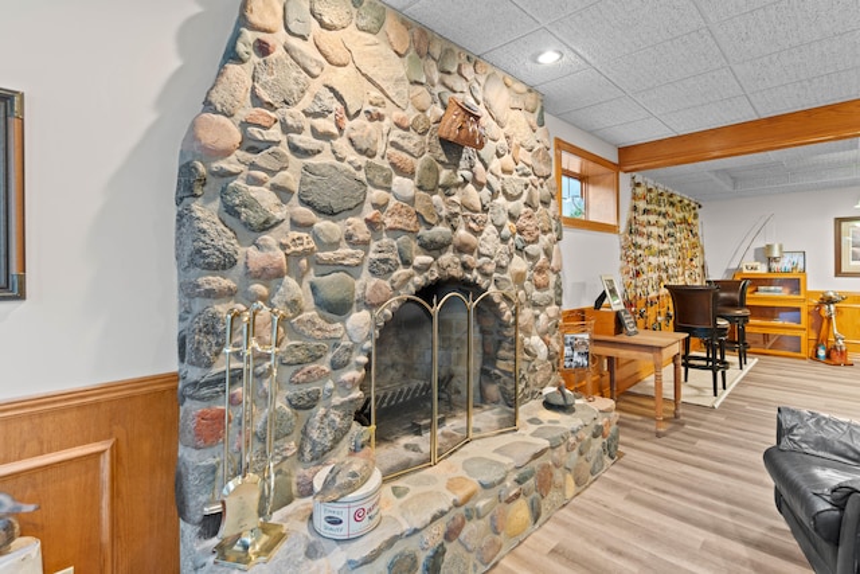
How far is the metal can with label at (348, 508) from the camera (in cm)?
137.9
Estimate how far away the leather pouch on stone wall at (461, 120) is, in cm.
207.4
